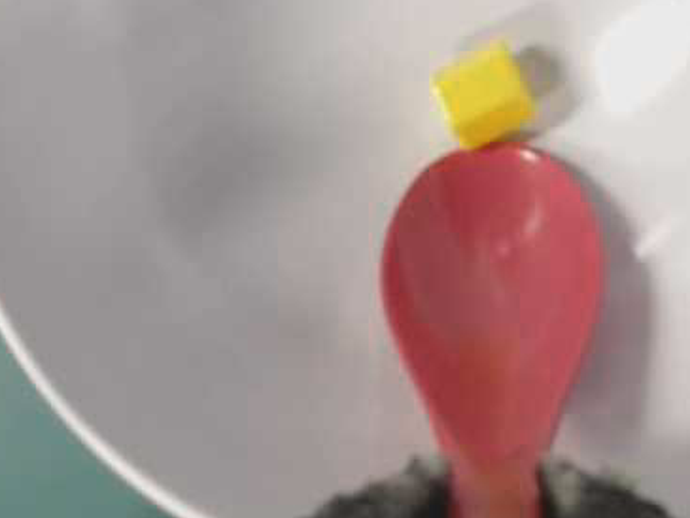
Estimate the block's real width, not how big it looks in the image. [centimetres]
1.4 centimetres or so.

